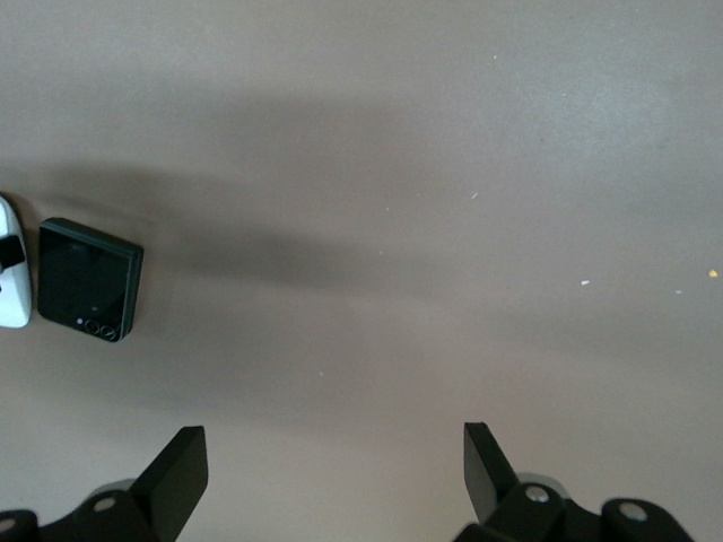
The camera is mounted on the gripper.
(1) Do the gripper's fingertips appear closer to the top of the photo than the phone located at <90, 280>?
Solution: No.
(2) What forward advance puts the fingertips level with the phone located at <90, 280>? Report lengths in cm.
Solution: 17.3 cm.
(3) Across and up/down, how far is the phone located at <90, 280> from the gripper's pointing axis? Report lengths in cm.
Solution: Left: 19.5 cm, up: 3.4 cm.
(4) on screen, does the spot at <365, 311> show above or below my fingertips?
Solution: Above.
